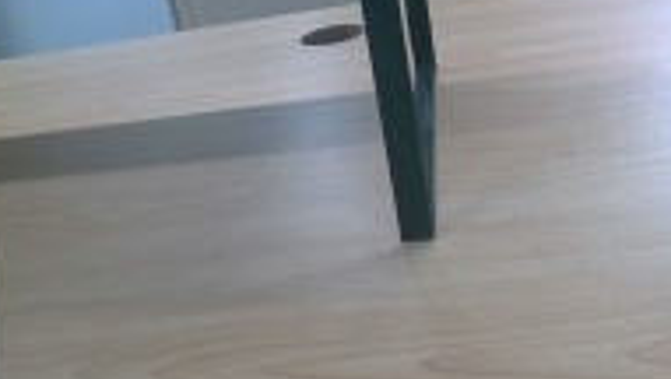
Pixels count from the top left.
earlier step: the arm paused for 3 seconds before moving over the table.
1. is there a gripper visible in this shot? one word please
no
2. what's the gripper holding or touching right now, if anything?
nothing that can be seen
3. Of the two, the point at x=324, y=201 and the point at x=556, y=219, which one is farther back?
point at x=324, y=201
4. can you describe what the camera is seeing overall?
it's a slightly blurry, tilted view of a light wood-grain surface with a dark frame-like leg standing on it. a greyish band of shadow runs across the surface, and there's a dark oval spot near the top. pale blue and grey areas show in the upper left background.
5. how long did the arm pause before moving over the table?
it paused for 3 seconds.
